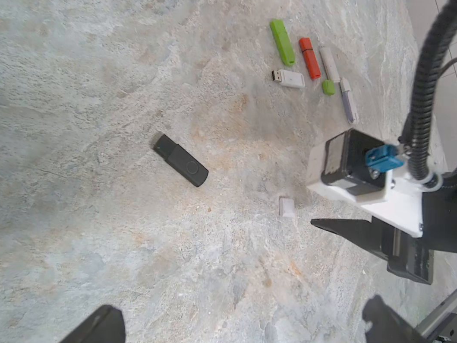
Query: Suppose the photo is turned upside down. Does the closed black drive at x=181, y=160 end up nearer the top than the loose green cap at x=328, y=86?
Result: Yes.
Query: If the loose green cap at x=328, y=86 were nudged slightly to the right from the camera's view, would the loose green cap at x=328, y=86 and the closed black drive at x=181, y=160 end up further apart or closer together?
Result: Further apart.
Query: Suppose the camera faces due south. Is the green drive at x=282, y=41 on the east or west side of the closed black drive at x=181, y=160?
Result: West.
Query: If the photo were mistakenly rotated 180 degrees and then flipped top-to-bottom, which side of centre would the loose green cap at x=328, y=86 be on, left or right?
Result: Left.
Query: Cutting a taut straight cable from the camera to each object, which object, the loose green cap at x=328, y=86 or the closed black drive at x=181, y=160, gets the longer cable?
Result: The loose green cap.
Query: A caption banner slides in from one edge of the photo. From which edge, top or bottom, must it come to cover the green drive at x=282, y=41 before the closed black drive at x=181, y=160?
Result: Top.
